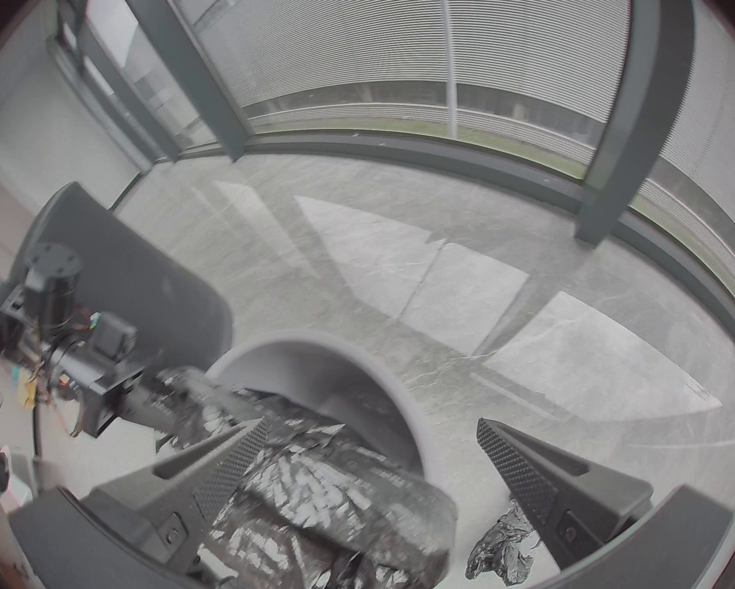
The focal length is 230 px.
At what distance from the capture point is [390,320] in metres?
0.392

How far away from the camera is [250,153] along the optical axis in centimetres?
94.2

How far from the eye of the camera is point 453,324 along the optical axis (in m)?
0.360

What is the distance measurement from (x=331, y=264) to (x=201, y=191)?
0.954 m

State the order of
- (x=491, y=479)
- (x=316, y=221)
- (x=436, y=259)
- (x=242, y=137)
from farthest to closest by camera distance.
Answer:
(x=242, y=137) > (x=316, y=221) > (x=436, y=259) > (x=491, y=479)

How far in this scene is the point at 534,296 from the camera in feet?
1.128

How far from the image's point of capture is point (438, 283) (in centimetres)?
40.2

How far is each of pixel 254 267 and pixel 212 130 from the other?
86.7cm

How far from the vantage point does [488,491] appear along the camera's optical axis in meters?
0.244

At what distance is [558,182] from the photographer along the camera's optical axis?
396 mm

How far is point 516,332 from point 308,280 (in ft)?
1.356

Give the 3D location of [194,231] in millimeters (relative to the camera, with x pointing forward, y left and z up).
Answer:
(730, 663, 253)

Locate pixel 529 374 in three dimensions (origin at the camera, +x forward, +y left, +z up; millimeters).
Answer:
(313, -272, -130)

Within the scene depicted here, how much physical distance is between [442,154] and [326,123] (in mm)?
460

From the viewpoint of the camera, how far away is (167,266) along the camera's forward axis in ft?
1.078

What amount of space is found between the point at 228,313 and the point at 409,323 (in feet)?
1.313

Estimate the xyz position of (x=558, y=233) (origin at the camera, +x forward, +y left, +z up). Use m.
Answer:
(0.389, -0.407, 0.137)

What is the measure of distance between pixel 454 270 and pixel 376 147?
0.465 metres

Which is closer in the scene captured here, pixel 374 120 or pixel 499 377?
pixel 499 377

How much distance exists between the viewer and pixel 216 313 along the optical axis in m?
0.422

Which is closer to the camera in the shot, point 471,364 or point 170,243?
point 471,364

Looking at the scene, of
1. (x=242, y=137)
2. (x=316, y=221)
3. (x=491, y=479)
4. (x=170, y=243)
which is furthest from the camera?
(x=242, y=137)

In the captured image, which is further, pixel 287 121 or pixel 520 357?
pixel 287 121
